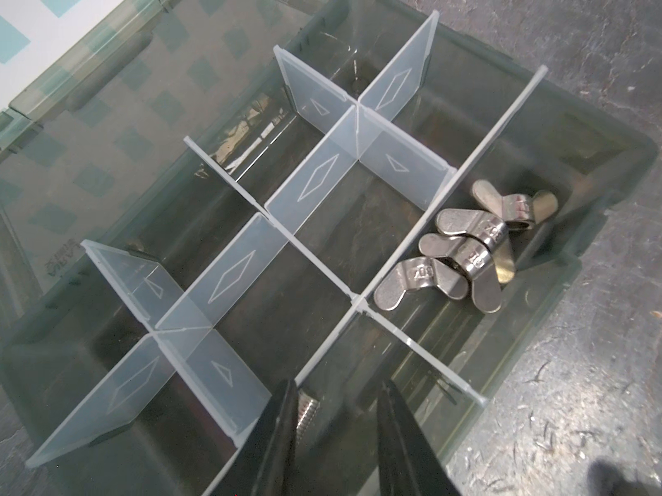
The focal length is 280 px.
(1) What is the depth value of the silver screw near 308,407, in inches? Leave out the unit.
Solution: 6
(2) how far is the surface at 165,235 from the silver screw near 308,407 in real life
Use inches. Leave out the unit.
Solution: 5
(3) If you measured straight from the surface at 404,316 to the surface at 96,414 with a ruler, what would you get, in inches? Leave out the unit.
Solution: 7
(4) Could you check which is nearer to the camera, the surface at 56,69 or the surface at 404,316?
Solution: surface at 404,316
(5) What is the depth value of the surface at 165,235, in inches? Leave out the unit.
Solution: 7
(6) Give the depth of the surface at 183,29 relative to the camera. Use inches. Leave out the unit.
Solution: 10
(7) The surface at 96,414 is how far from the camera, in inches? Leave out the unit.
Solution: 6
